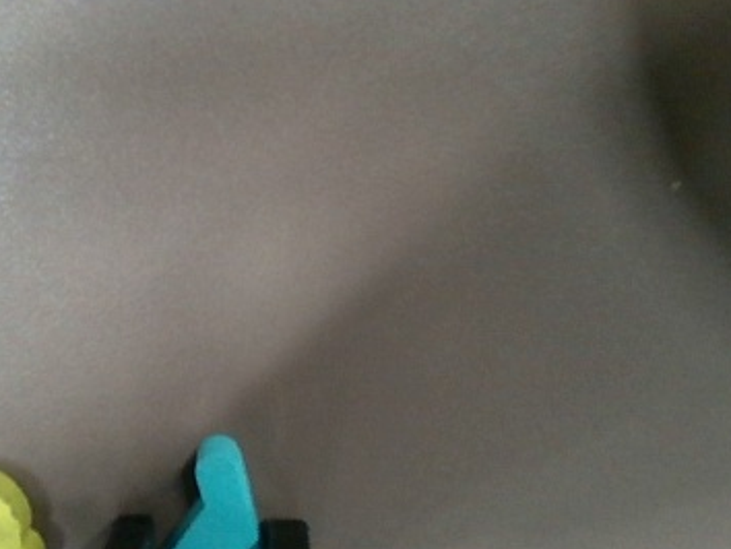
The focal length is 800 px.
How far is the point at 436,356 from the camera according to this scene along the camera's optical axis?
0.156 meters

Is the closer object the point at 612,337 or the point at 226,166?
the point at 226,166

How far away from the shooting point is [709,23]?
15.1 cm

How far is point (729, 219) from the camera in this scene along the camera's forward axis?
16.0 centimetres

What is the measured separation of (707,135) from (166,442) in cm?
11.6

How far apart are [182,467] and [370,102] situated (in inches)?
3.05

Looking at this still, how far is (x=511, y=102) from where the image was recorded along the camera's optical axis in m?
0.148

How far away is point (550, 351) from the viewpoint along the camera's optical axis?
16.1 cm

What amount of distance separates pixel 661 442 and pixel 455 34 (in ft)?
0.302

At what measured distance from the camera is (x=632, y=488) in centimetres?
17.1

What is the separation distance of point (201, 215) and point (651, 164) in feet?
0.275

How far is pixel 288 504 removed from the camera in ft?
0.516

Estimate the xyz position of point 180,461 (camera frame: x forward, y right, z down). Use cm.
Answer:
(15.1, -3.6, 3.6)

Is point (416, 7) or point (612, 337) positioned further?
point (612, 337)

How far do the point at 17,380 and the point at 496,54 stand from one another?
0.346 feet

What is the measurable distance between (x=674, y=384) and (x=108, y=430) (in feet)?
0.366

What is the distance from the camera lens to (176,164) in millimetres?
139

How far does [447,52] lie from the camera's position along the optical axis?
144mm

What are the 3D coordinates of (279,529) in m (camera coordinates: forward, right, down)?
(0.149, -0.016, 0.048)

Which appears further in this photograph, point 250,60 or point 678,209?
point 678,209

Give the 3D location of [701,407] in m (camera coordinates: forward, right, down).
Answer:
(0.169, 0.067, 0.027)
